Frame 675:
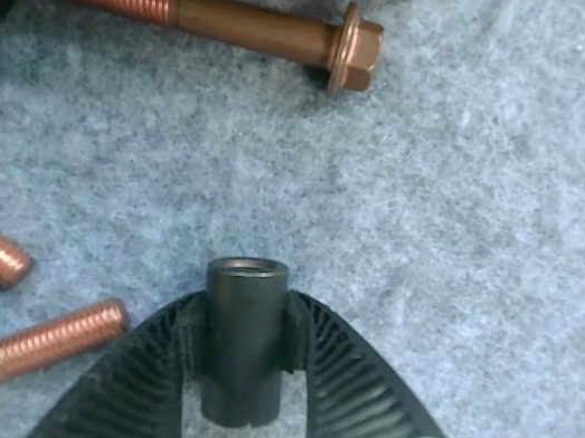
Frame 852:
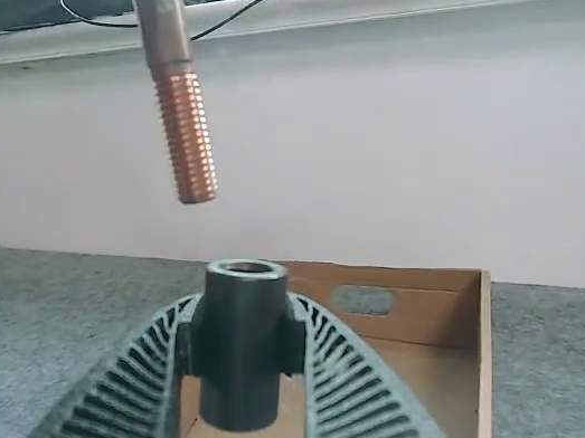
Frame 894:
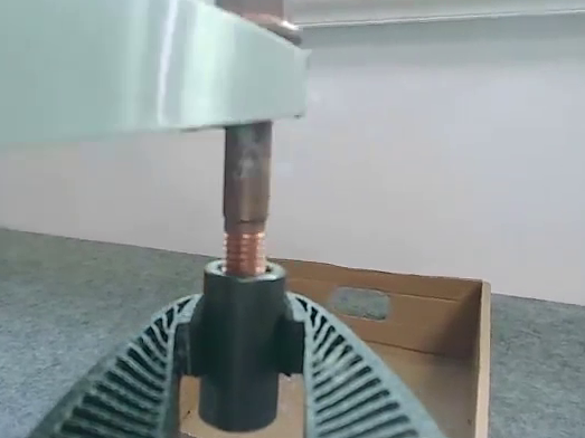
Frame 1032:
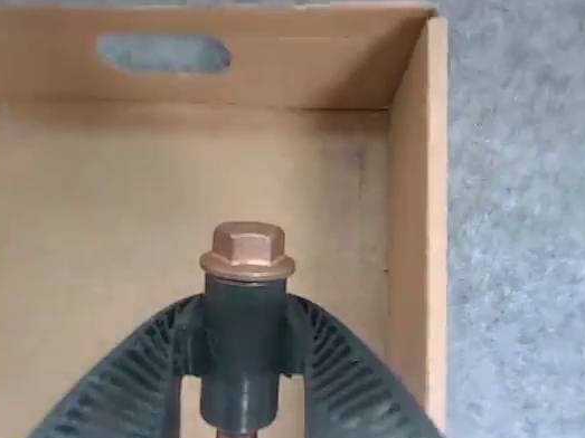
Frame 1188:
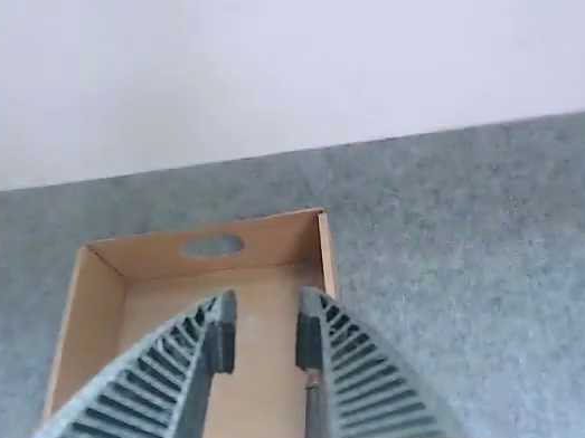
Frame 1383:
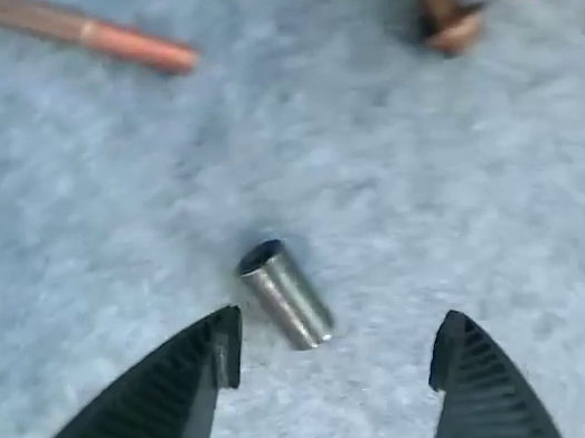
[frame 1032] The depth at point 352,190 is 8.2 inches.
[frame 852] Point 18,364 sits 17.9 inches from the camera.
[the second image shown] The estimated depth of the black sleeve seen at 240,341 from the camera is 4.4 inches.
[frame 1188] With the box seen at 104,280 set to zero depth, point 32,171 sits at 4.1 inches.
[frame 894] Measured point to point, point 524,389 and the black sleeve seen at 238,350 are 12.1 inches apart.
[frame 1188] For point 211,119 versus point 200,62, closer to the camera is point 200,62.
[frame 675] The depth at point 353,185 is 5.6 inches.
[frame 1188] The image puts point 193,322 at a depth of 4.5 inches.
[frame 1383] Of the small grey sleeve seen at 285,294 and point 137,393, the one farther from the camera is the small grey sleeve seen at 285,294.
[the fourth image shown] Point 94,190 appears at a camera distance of 8.9 inches.
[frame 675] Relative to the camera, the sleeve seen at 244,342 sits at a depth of 4.5 inches.
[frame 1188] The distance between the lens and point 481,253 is 14.9 inches.
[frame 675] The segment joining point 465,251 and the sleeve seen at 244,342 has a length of 2.8 inches.
